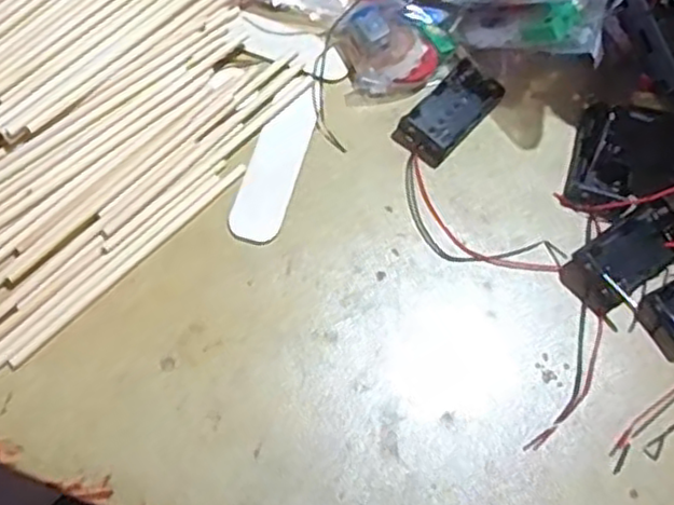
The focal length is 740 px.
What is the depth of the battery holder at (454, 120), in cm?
41.8
